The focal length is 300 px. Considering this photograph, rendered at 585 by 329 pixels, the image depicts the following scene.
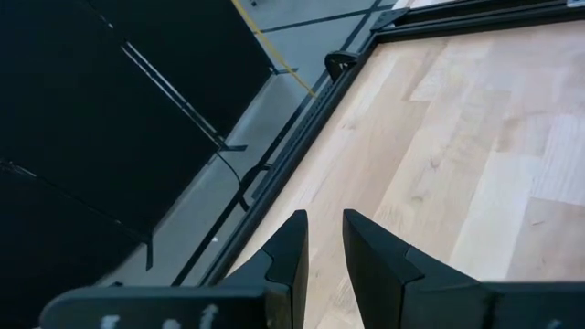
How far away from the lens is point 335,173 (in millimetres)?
436

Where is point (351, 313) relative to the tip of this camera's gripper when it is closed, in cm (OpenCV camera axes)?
(4.9, 13.3, 19.9)

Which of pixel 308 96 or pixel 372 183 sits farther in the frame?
pixel 308 96

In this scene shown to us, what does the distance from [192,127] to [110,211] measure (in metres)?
0.776

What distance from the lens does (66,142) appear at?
1.657 metres

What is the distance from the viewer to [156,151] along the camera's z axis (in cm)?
201.5

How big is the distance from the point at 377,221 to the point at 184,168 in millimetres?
2048

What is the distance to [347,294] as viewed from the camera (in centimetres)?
32.2

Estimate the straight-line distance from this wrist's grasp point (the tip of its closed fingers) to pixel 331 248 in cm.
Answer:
27.1

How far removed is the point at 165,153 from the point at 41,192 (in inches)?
27.96

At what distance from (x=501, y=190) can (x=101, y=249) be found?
91.42 inches

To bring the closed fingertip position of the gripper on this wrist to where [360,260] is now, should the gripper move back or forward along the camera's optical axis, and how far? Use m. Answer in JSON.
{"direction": "back", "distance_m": 0.025}

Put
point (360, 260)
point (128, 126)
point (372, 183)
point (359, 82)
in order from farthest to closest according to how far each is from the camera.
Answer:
point (128, 126) > point (359, 82) > point (372, 183) > point (360, 260)

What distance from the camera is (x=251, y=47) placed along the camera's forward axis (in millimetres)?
2350

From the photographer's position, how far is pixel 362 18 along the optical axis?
97.51 inches

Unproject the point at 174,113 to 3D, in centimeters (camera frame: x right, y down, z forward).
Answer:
(-83.2, -37.0, 203.4)

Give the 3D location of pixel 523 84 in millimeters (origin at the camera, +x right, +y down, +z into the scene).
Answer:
(288, -105, 369)

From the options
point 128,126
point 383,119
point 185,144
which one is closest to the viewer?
point 383,119

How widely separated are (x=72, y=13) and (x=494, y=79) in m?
1.955

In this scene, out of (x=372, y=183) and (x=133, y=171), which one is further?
(x=133, y=171)

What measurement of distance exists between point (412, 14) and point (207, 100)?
1857 mm

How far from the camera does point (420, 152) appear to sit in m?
0.386

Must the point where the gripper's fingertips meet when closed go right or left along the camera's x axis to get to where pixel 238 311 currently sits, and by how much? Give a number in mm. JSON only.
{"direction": "left", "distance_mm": 17}

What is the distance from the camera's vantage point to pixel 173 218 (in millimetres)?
2141

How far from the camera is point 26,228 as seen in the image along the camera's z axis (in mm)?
1676

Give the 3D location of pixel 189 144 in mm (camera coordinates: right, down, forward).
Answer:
(-770, -166, 2166)

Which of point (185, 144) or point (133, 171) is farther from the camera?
point (185, 144)
